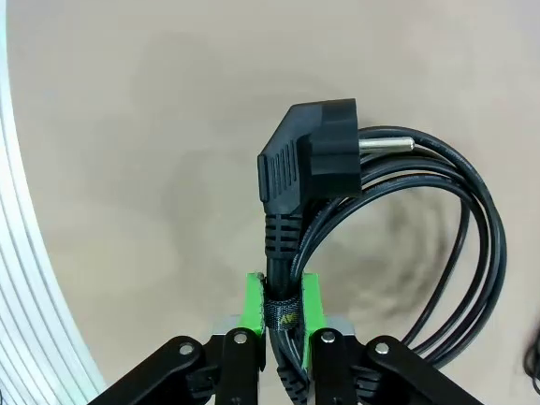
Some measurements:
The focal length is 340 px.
I'm trying to figure out if the point at x=47, y=229 or the point at x=459, y=372 is closer to the camera. Which?
=> The point at x=47, y=229 is nearer the lens.
Please give distance of the point at x=47, y=229 from the point at x=235, y=112. (in inches)
=> roughly 6 in
Camera distance of the point at x=241, y=17, in inches?
=> Roughly 7 in.
Depth-wise, which is further back, the point at x=371, y=27 or the point at x=526, y=382?
=> The point at x=526, y=382 lies farther out.
closer one? the point at x=319, y=194 / the point at x=235, y=112
=> the point at x=319, y=194
how far is it the point at x=319, y=194 to the point at x=459, y=372
(in inches)
=> Approximately 10 in.
Measure the point at x=241, y=17 to the point at x=371, y=27, straight line. (in inches)
=> Roughly 3 in in a straight line.
